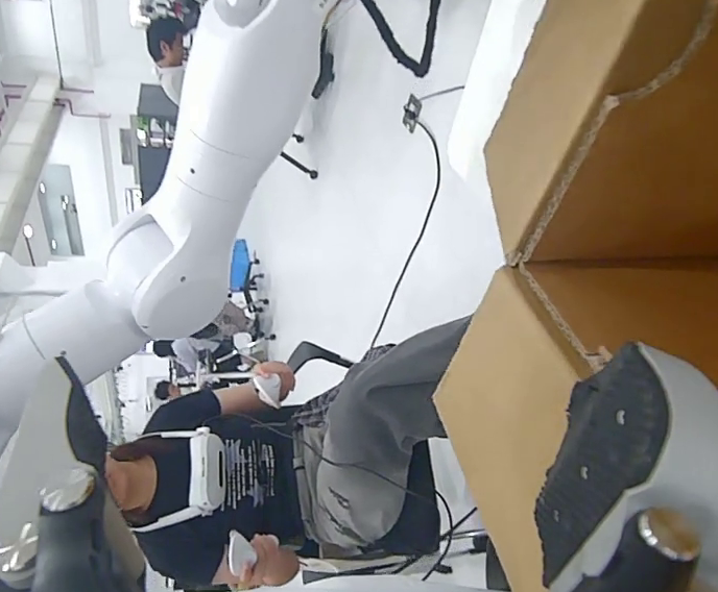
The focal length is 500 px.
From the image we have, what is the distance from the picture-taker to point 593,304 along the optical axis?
245mm

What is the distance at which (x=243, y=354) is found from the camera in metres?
4.10

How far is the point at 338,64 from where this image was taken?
2.82 meters

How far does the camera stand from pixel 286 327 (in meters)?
3.79

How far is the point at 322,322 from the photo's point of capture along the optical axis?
10.011 feet

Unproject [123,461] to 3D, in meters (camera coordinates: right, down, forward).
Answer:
(-0.489, 0.341, 0.990)

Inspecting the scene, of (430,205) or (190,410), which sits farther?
(430,205)

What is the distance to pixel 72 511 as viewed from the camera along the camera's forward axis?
0.247 ft

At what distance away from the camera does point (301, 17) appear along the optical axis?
334 millimetres

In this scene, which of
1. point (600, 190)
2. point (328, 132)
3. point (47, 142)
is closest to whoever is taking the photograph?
point (600, 190)

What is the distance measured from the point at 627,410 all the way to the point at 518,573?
8.15 inches

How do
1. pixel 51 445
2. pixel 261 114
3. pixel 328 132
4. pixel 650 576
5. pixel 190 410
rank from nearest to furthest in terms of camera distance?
pixel 650 576
pixel 51 445
pixel 261 114
pixel 190 410
pixel 328 132

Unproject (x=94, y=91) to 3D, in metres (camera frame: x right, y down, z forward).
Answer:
(-3.000, -2.332, 5.616)

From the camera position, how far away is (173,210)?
43.5 cm

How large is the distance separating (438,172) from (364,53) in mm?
997

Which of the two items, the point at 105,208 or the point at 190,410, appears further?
the point at 105,208

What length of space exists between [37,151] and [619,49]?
6.50 m

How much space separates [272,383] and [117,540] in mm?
1092

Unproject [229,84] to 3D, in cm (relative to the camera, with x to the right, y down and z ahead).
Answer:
(-9.4, -15.3, 36.4)

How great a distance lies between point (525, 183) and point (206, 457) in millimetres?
954

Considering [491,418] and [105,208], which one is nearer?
[491,418]

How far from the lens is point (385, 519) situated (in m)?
0.96
